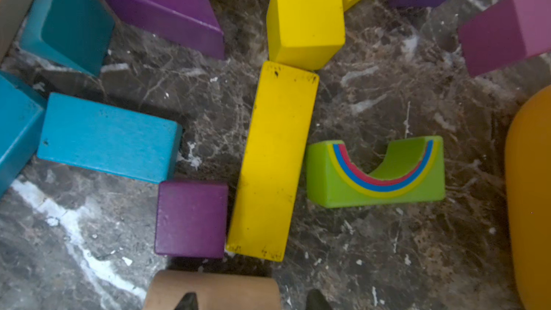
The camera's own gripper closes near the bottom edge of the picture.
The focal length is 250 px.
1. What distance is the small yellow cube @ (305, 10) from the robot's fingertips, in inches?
About 4.6 in
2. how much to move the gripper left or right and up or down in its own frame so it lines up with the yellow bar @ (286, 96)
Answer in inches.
Right: 0.6 in, then up: 2.4 in
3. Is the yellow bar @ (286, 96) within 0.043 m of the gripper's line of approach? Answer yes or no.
No
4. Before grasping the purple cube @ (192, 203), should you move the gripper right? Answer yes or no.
No
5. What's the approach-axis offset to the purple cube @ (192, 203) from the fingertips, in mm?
About 24 mm
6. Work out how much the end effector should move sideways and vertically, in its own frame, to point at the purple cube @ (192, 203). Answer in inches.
Left: 1.0 in, then up: 1.1 in
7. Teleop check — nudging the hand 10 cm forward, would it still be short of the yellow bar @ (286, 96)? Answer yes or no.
No
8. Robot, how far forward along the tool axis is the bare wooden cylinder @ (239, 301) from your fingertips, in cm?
About 1.1 cm
